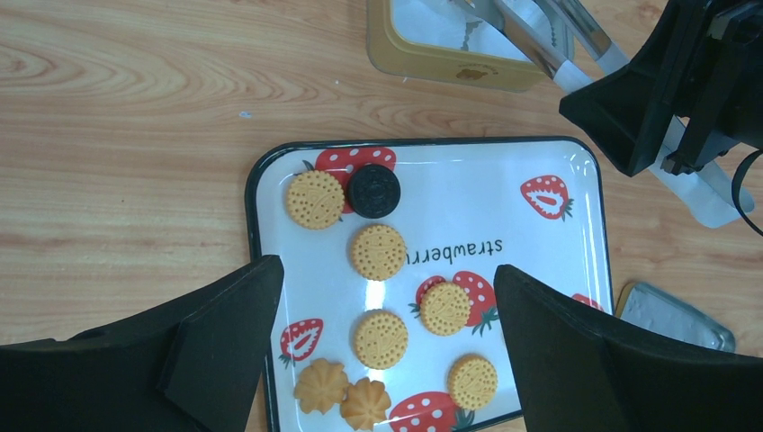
Query: Within the frame, could more equal-width items be lined up side by side to the right of the strawberry tray at (499, 206) than to its left?
Result: no
Query: Does the strawberry tray at (499, 206) appear somewhere other than left of the photo's centre?
Result: yes
